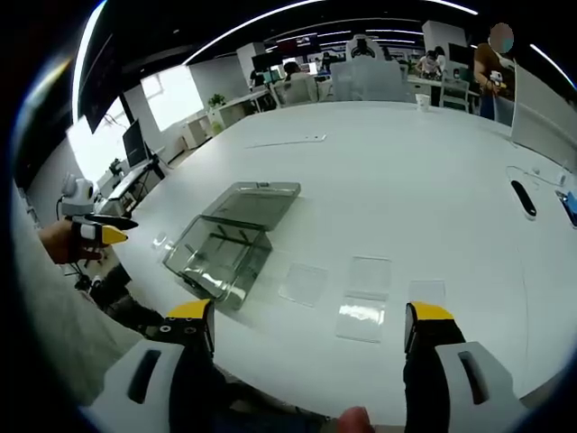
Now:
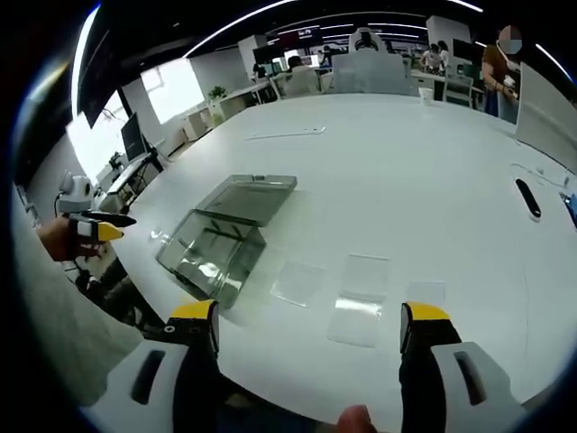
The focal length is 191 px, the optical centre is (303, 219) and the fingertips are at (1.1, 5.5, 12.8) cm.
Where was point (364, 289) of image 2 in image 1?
[368, 289]
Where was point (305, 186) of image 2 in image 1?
[308, 193]
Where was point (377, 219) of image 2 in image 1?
[378, 223]
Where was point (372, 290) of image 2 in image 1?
[375, 289]
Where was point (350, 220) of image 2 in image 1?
[352, 224]
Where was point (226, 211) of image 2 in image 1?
[233, 216]
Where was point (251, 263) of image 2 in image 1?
[259, 267]
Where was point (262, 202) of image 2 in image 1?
[268, 208]
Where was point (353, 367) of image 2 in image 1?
[360, 364]
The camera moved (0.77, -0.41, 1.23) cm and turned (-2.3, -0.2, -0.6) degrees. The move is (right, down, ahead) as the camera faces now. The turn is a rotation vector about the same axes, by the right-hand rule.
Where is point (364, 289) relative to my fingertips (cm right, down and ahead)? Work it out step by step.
Match in image 1: (368, 289)
Lens distortion: small
Without the rotation = (368, 289) rotated by (2.3, 0.2, 0.6) degrees = (367, 281)
Shift in y = 281 - 289 = -8 px, too small to triangulate
Depth by eye ≈ 19.7 cm
Right of the camera ≈ 6.9 cm
Down from the camera ≈ 7.9 cm
From the fingertips = (right, down, depth) - fingertips = (6.9, 7.9, 19.7) - (1.1, 5.5, 12.8) = (5.8, 2.4, 6.9) cm
Between the fingers? no
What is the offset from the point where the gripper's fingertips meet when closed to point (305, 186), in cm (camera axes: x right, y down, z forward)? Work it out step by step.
Match in image 1: (308, 193)
Lens distortion: small
Without the rotation = (308, 193) rotated by (2.3, 0.2, 0.6) degrees = (309, 185)
Shift in x = 309 - 305 = 4 px, too small to triangulate
Depth by eye ≈ 34.9 cm
Right of the camera ≈ 0.3 cm
Down from the camera ≈ -6.2 cm
From the fingertips = (right, down, depth) - fingertips = (0.3, -6.2, 34.9) - (1.1, 5.5, 12.8) = (-0.8, -11.7, 22.1) cm
Between the fingers? no
